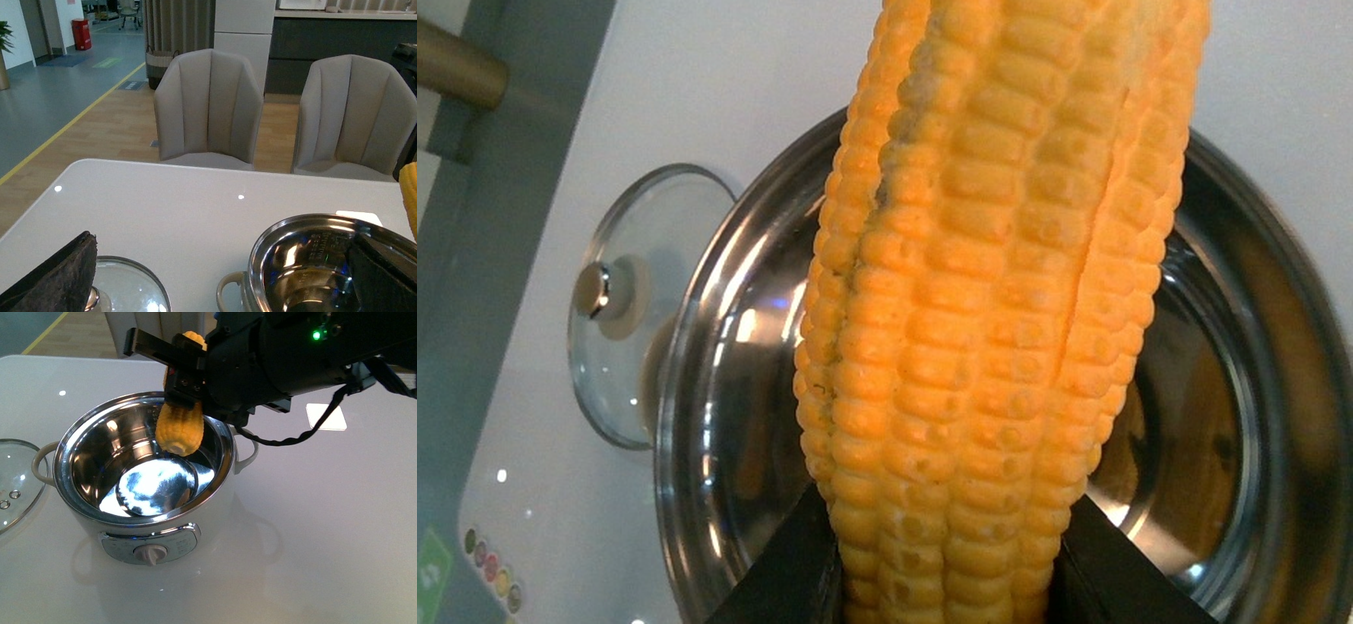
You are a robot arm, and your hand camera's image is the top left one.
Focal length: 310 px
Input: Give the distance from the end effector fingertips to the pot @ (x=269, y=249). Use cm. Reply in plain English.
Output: Looks like 31.7 centimeters.
